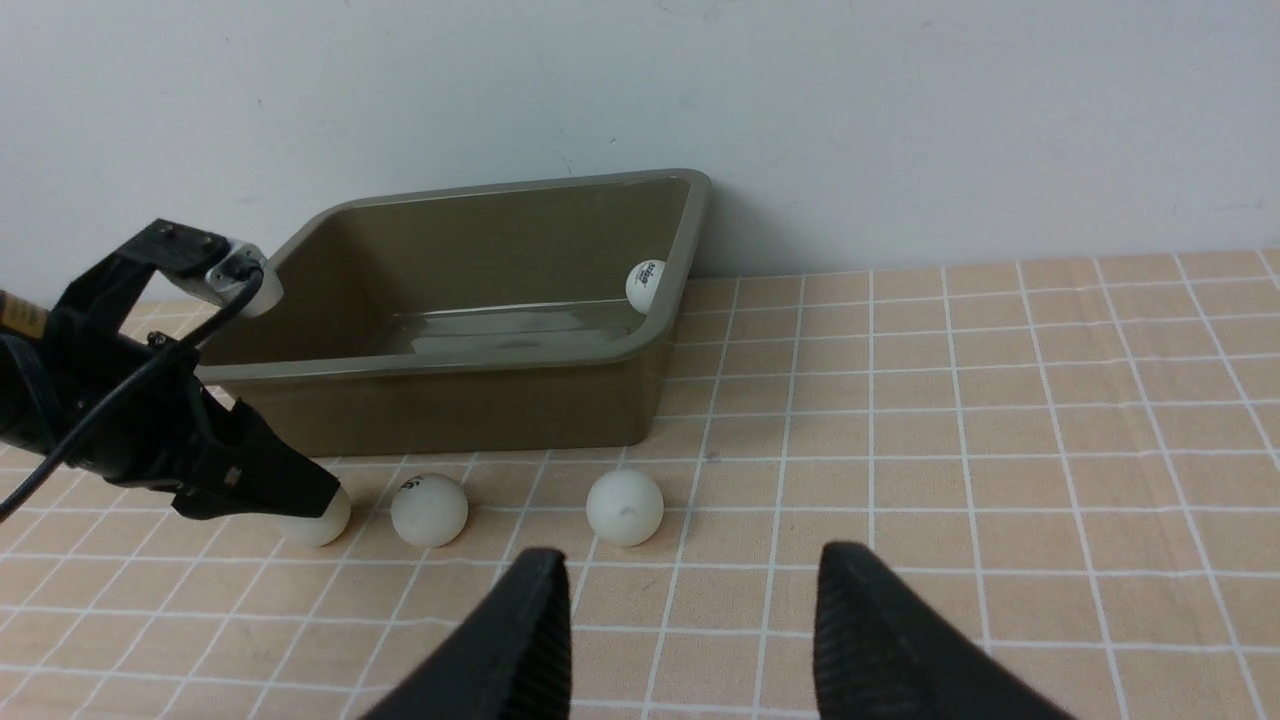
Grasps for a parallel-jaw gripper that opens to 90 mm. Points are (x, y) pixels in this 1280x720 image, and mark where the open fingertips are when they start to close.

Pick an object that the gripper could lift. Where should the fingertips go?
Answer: [[580, 530], [681, 522]]

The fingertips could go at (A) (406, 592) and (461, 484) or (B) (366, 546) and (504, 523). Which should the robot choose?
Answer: B

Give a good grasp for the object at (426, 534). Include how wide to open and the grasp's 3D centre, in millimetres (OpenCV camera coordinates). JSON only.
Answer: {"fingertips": [[383, 542], [491, 519]], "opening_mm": 61, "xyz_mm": [-123, 86, 502]}

